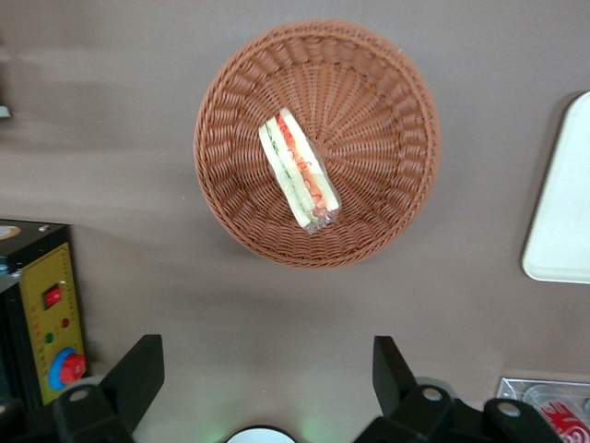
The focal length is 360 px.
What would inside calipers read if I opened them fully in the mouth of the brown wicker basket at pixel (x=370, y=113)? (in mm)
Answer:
274
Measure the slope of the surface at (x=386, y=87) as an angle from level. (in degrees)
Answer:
58
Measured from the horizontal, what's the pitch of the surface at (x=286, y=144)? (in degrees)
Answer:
47
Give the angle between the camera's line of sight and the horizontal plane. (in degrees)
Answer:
72
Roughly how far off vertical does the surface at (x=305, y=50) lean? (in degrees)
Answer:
29
